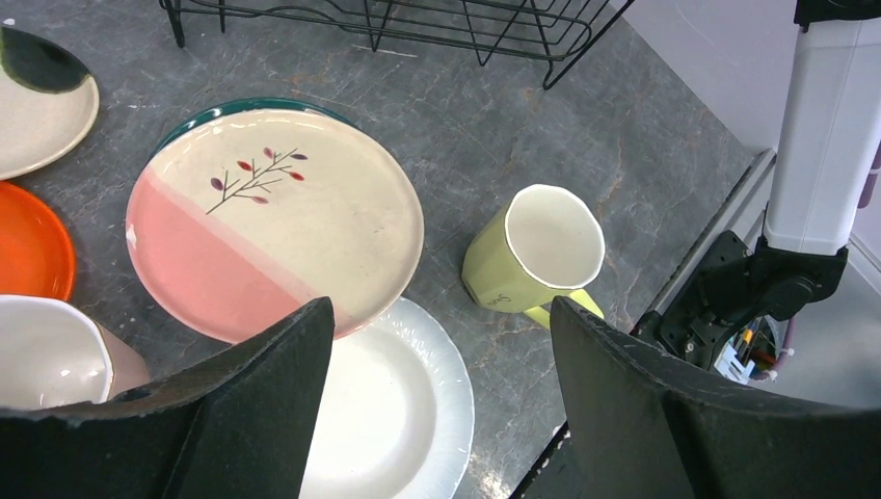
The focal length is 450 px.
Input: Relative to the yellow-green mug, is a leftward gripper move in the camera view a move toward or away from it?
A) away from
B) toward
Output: A
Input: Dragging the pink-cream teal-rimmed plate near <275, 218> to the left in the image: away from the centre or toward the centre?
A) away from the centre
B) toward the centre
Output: A
